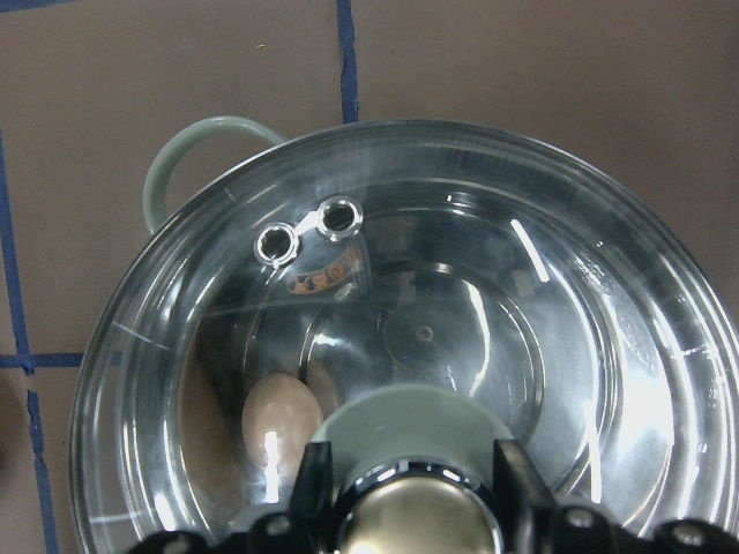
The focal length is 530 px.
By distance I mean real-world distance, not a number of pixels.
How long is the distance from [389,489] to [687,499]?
131mm

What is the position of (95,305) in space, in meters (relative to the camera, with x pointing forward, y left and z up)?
(0.358, 0.189, -0.021)

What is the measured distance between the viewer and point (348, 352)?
0.28m

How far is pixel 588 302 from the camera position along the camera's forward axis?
0.23 meters

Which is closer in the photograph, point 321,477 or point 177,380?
point 321,477

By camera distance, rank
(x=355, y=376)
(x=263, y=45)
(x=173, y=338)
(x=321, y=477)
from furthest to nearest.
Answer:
(x=263, y=45) > (x=355, y=376) > (x=173, y=338) > (x=321, y=477)

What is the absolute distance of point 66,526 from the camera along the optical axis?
1.247 feet

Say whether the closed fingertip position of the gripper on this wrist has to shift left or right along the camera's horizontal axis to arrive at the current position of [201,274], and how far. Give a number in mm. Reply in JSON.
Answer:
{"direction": "left", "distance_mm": 80}

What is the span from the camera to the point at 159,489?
0.21m

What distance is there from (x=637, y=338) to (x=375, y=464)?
0.432 feet

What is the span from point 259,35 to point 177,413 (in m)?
0.23

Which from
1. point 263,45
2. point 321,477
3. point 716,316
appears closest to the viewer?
point 321,477

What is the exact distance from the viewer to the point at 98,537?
0.630ft

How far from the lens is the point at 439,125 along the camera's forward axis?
19.4 centimetres

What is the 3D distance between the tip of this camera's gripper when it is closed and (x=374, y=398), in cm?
2.5

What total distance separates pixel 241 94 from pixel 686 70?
258 mm

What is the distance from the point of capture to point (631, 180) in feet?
1.00

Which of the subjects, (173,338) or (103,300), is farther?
(103,300)

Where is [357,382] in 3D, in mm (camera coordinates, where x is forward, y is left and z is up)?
(279, 10, -57)

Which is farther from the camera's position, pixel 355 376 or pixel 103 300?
pixel 103 300

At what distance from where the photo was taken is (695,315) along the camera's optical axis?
0.605 feet

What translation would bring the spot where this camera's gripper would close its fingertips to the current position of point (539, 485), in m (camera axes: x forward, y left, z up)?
(-0.037, -0.027, 0.011)

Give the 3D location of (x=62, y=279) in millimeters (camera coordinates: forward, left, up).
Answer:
(358, 211, -4)

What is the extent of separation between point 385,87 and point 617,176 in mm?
145

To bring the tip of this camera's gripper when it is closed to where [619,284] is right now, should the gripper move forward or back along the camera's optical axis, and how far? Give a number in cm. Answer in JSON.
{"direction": "forward", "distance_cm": 5.0}

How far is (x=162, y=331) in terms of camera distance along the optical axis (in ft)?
0.69

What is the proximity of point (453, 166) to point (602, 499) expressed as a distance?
0.17 meters
